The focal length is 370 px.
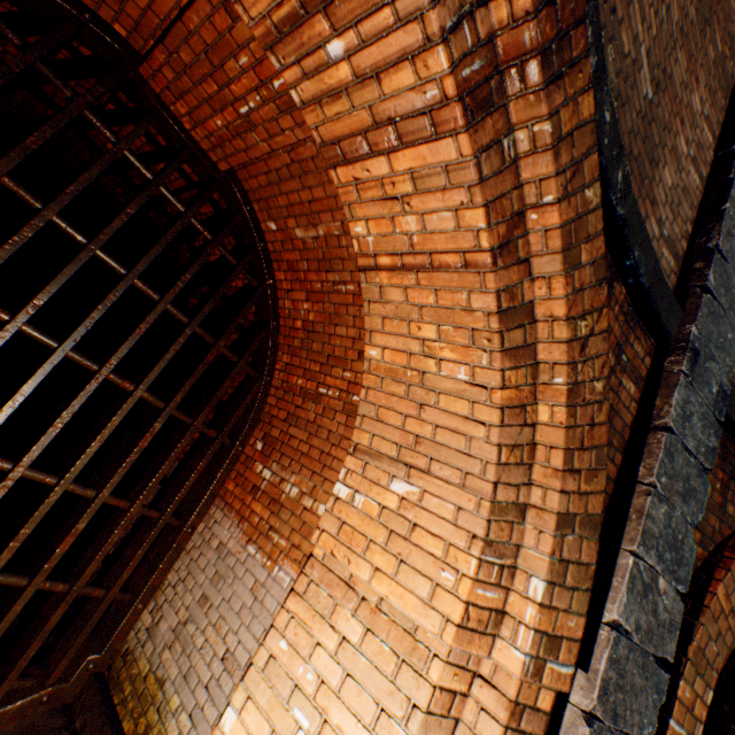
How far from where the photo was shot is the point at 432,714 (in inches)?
57.9

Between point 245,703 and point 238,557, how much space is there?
147cm

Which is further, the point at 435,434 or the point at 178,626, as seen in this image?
the point at 178,626

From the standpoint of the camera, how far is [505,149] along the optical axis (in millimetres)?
1402

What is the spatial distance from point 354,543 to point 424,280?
4.51 feet

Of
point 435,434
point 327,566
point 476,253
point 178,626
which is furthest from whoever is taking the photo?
point 178,626

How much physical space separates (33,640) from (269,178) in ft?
13.4

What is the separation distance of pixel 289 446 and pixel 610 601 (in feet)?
8.44

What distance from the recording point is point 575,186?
5.03 feet

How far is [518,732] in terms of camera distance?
154 cm

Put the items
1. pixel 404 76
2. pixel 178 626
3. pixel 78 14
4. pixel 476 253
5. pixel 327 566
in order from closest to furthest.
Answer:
pixel 404 76
pixel 476 253
pixel 327 566
pixel 78 14
pixel 178 626

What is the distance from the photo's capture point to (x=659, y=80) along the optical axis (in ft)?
8.28

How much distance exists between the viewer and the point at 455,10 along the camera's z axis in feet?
3.61

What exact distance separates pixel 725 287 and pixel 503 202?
2.44m

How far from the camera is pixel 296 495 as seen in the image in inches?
124

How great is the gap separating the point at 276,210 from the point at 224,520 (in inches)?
114

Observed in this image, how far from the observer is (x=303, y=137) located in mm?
2393

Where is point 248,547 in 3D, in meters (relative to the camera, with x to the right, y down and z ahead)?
(-1.02, 1.54, 3.14)

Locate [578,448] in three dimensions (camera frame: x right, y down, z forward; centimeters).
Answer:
(99, 38, 173)

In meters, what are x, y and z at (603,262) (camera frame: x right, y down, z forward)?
(1.13, -0.50, 1.76)

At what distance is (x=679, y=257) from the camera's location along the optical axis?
2783 mm

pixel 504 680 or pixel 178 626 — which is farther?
pixel 178 626

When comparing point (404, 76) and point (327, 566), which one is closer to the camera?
point (404, 76)
